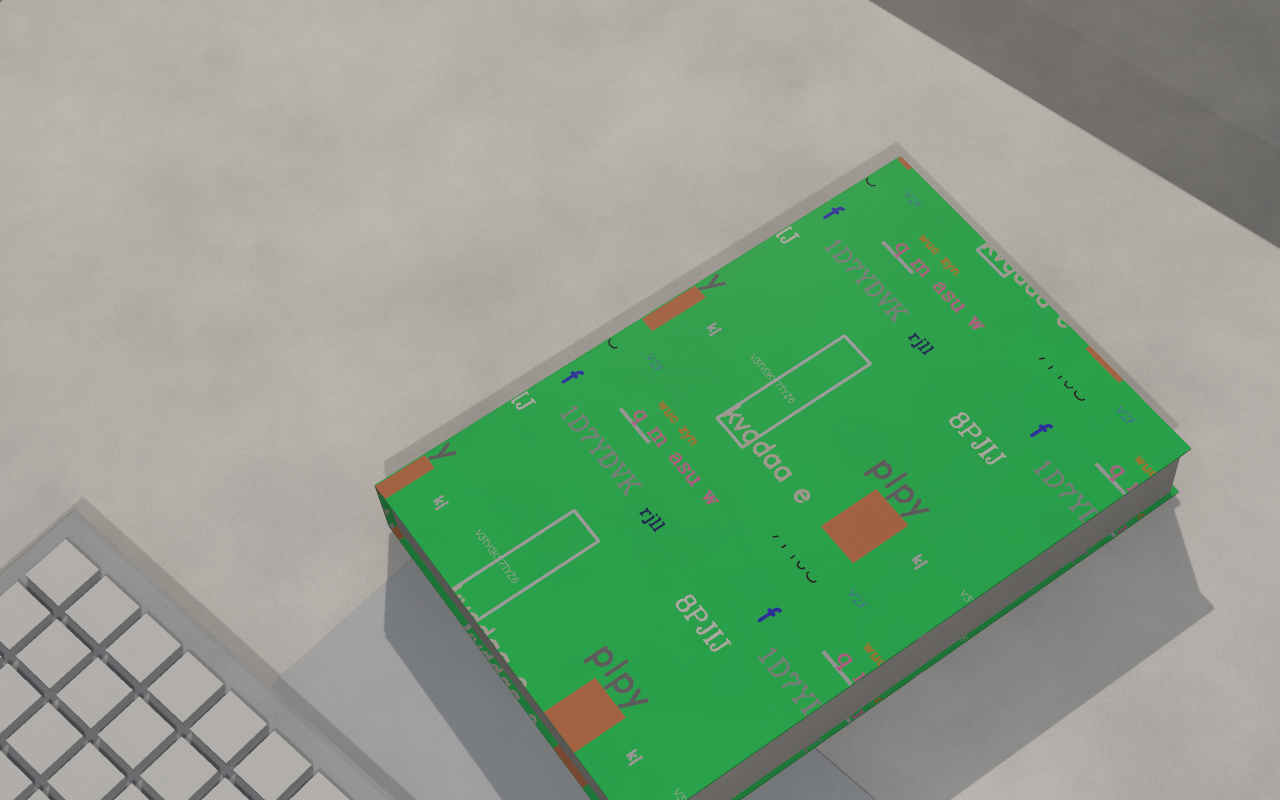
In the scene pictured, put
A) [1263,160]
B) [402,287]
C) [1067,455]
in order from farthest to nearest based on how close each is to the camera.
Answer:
[1263,160] > [402,287] > [1067,455]

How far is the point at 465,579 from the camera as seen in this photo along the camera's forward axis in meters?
0.66

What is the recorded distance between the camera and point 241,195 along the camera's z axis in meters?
0.77

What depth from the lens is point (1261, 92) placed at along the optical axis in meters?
1.72

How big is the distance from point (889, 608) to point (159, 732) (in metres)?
0.21

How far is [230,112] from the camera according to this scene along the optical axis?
0.79 meters

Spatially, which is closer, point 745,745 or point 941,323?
point 745,745

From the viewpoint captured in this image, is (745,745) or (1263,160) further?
(1263,160)

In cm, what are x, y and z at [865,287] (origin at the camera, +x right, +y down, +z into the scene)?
(7.0, -3.5, 69.9)

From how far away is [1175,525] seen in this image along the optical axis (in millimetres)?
681

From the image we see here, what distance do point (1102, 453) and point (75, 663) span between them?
0.31 m

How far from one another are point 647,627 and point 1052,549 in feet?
0.40

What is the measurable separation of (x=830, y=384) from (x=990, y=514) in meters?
0.06

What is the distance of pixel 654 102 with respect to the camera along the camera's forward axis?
2.555 feet

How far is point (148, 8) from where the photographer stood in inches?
32.17

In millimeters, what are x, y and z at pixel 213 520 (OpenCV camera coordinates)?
(-134, 38, 705)

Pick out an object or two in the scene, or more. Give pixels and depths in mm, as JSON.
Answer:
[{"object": "book", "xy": [779, 496], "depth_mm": 663}]

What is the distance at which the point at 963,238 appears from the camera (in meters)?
0.71
